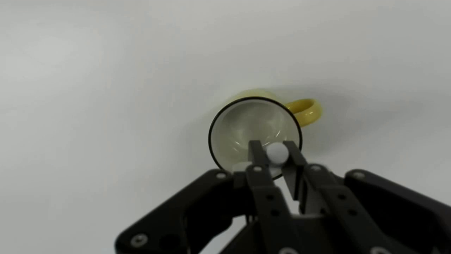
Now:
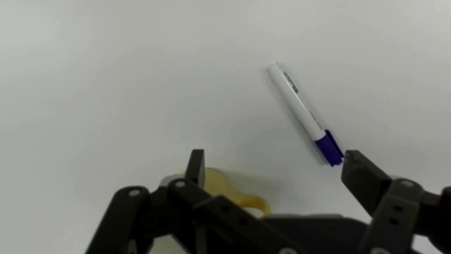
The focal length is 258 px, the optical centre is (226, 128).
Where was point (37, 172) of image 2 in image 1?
[109, 130]
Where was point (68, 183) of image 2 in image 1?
[136, 133]
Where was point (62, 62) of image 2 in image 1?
[106, 26]
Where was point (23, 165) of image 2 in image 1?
[97, 127]
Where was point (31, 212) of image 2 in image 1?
[113, 167]
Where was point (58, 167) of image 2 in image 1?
[124, 121]
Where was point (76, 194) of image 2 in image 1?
[145, 142]
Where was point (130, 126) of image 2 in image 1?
[175, 68]
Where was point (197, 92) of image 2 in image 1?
[225, 18]
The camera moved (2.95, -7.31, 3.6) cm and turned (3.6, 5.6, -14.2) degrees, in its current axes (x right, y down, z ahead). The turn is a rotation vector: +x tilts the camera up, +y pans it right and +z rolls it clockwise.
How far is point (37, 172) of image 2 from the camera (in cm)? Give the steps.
Match in image 1: (109, 130)
Lens distortion: small
Without the rotation = (109, 130) rotated by (-3.6, -5.6, 14.2) degrees = (79, 113)
Shift in y = 113 - 172 = -59 px
Pixels from centre = 113 - 128 = -15 px
Depth = (focal length * move down - pixels from centre * move ahead) / shift = (258 * (-7.31) - (-15) * 3.6) / (-59) = (-1885.98 - (-54)) / (-59) = -1831.98 / (-59) = 31.1 cm
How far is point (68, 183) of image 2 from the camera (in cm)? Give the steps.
Match in image 1: (136, 133)
Lens distortion: small
Without the rotation = (136, 133) rotated by (-3.6, -5.6, 14.2) degrees = (106, 123)
Shift in y = 123 - 183 = -60 px
Pixels from centre = 123 - 128 = -5 px
Depth = (focal length * move down - pixels from centre * move ahead) / shift = (258 * (-7.31) - (-5) * 3.6) / (-60) = (-1885.98 - (-18)) / (-60) = -1867.98 / (-60) = 31.1 cm
